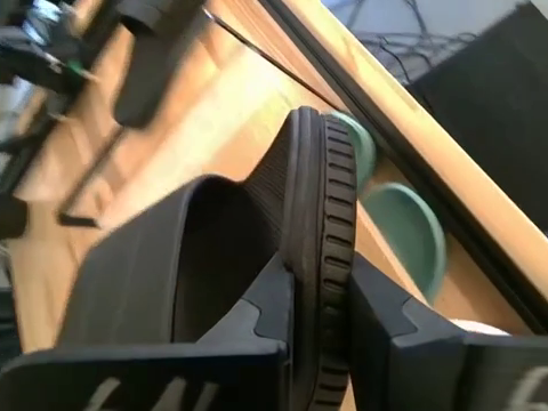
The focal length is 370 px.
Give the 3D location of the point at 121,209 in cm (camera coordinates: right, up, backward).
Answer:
(-23.1, -0.6, -56.2)

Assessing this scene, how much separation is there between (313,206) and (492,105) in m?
0.57

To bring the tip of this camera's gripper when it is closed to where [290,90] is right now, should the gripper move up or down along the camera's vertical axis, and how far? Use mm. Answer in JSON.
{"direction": "up", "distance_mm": 146}

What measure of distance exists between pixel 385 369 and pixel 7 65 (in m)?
0.74

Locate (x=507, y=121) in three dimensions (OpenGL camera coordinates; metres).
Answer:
(0.339, 0.122, -0.525)

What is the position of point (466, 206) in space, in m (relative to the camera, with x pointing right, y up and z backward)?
(0.144, 0.000, -0.273)

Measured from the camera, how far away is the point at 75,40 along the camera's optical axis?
2.248ft

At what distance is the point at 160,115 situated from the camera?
0.54m

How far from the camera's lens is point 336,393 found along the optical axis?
0.09 meters

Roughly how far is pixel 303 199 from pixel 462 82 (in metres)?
0.59

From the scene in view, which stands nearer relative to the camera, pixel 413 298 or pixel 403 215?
pixel 413 298

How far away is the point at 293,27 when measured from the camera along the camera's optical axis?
0.41m

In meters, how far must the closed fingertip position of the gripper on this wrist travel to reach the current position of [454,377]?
0.07

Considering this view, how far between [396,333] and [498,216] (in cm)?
24.3

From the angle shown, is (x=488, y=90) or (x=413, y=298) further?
(x=488, y=90)

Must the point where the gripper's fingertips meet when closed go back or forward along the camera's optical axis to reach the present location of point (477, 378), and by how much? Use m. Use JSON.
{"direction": "back", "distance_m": 0.070}

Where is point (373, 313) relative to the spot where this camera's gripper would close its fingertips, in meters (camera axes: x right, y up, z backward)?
(0.006, -0.001, 0.040)

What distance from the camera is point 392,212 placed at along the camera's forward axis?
299 mm

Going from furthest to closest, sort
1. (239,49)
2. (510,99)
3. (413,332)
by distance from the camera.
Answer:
(510,99), (239,49), (413,332)

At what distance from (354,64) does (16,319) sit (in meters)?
0.79

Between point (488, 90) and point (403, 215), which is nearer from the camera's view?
point (403, 215)

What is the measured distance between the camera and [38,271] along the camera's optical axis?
69.2 centimetres

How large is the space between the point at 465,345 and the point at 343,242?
5.0 cm

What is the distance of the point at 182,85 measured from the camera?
518 mm

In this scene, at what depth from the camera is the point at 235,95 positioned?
0.45 meters

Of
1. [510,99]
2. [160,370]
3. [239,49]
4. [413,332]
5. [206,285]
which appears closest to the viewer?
[160,370]

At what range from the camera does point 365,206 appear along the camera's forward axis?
0.31m
